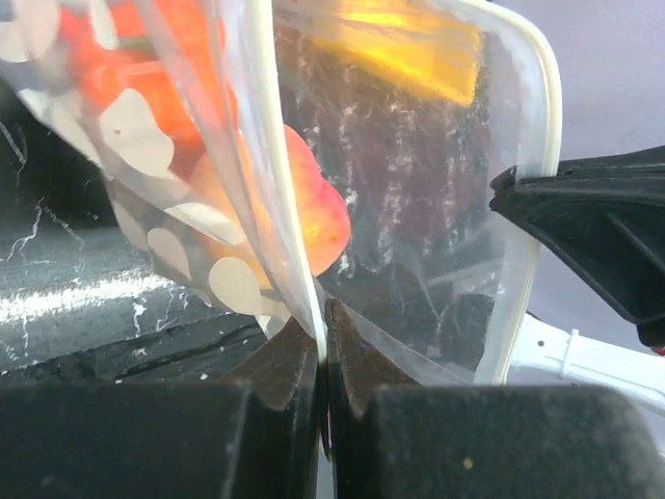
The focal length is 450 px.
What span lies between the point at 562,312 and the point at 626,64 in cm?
39.6

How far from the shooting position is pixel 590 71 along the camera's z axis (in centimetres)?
68.1

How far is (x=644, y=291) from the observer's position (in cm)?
17.1

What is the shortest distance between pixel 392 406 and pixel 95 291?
1.193 ft

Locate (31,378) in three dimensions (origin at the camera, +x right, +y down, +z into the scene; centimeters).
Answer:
(-21.8, 9.4, 31.9)

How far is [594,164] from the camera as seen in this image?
0.154 meters

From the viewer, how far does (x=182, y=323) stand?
1.307 feet

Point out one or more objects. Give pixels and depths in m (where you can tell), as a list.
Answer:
- peach (318, 213)
- whitish zipper strip (275, 153): 0.079 m

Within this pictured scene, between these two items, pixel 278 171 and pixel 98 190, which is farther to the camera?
pixel 98 190

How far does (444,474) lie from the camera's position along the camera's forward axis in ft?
0.096

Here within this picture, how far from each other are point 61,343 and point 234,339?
0.153m

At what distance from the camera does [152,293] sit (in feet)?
1.231

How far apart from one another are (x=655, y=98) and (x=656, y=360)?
1.290 ft

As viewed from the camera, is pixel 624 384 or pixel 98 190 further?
pixel 624 384

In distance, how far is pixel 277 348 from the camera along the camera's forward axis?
0.097 metres

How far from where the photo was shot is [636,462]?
3.0 cm

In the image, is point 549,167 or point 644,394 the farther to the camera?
point 644,394

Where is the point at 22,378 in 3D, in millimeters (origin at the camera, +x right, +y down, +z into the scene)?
(-222, 92, 315)
